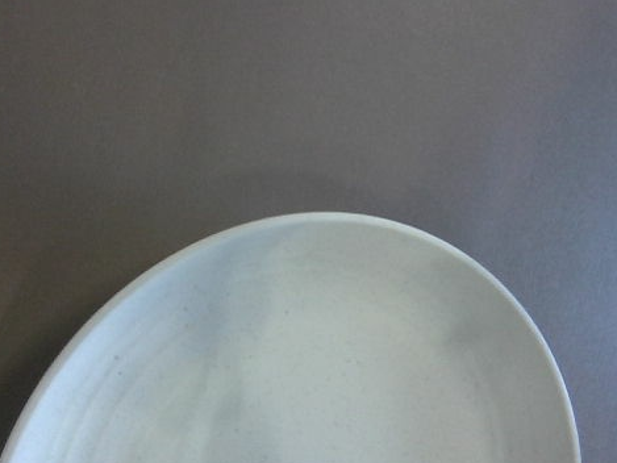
the point at (412, 433) z distance from camera (centimeters) ... 22.0
farther from camera (the point at (586, 451) vs the point at (369, 233)) ... point at (586, 451)
farther from camera (the point at (413, 108) vs the point at (150, 83)) ... point at (413, 108)
the point at (274, 387) depth (centimeters) ... 20.1
depth at the point at (140, 78) (centimeters) ... 19.5
